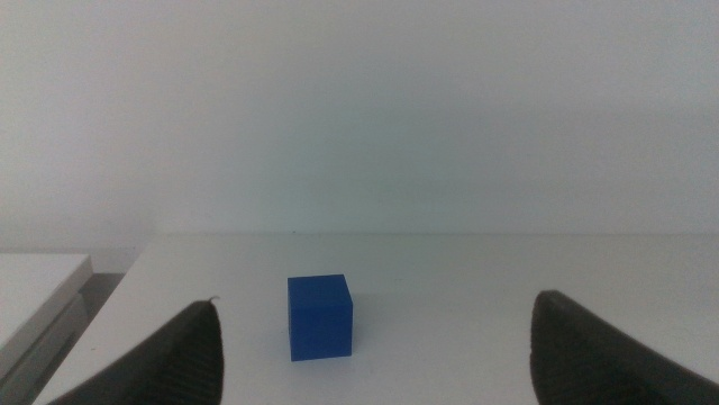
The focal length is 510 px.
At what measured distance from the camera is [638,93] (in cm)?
60.6

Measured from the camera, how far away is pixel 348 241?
63.7 cm

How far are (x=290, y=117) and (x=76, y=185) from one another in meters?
0.270

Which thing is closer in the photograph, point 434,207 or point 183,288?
point 183,288

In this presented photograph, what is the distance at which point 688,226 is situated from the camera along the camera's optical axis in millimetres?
680

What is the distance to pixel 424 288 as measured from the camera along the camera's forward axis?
53.8 centimetres

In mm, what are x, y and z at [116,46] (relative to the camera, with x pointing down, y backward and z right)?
(-169, -554, -263)

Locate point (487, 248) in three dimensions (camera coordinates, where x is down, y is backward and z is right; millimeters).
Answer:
(56, -632, 159)

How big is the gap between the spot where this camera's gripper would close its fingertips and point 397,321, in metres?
0.374

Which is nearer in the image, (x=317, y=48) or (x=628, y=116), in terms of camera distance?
(x=317, y=48)

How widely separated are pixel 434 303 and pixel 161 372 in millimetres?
446

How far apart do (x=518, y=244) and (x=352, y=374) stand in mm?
321

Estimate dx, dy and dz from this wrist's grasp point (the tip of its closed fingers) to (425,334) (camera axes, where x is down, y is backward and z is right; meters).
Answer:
(0.089, -0.346, 0.056)

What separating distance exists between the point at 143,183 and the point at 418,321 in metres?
0.369

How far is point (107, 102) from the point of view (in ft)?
1.893

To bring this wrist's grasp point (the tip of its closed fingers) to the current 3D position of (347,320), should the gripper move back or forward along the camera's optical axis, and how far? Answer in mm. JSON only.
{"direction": "forward", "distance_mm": 295}

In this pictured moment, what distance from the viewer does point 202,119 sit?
59.0cm

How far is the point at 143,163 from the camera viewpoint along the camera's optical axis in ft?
1.991

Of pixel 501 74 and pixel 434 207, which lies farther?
pixel 434 207

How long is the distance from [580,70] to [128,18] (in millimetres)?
505

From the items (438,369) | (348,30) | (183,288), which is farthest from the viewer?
(348,30)

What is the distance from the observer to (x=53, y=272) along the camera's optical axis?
0.543 metres

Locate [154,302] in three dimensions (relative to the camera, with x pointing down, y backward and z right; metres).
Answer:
(0.097, -0.499, -0.200)

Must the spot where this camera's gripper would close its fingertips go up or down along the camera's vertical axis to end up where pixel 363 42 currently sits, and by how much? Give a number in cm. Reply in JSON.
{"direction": "up", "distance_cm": 20.9}

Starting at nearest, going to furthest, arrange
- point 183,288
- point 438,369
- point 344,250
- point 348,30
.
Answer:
point 438,369 < point 183,288 < point 348,30 < point 344,250

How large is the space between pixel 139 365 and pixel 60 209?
0.629m

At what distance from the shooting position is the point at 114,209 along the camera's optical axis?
2.059 feet
